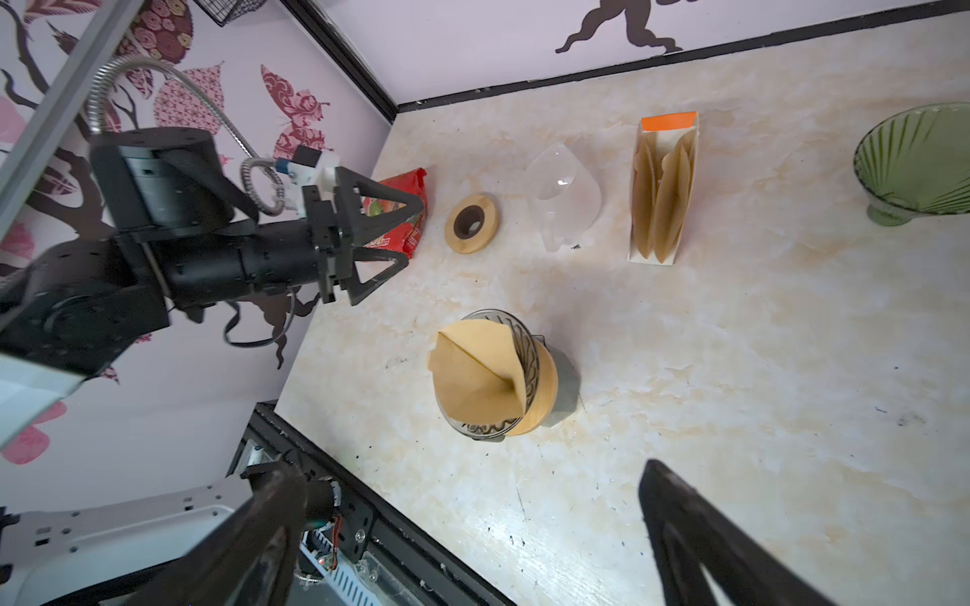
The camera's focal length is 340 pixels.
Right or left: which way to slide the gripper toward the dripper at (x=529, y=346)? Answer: right
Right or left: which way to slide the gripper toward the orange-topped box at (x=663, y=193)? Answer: right
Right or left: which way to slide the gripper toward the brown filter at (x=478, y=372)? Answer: right
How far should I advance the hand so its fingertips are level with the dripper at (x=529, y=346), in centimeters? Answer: 18.4 centimeters
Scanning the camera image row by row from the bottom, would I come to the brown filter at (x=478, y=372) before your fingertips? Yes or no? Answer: no
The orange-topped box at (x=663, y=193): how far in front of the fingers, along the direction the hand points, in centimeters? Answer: 30.7 centimeters
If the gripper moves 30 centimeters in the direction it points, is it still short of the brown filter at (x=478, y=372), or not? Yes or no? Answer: no
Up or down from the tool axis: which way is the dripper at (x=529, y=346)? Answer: down
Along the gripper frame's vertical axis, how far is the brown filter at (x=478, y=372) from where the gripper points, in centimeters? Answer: 13.9 centimeters down
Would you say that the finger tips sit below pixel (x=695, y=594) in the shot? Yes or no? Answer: no
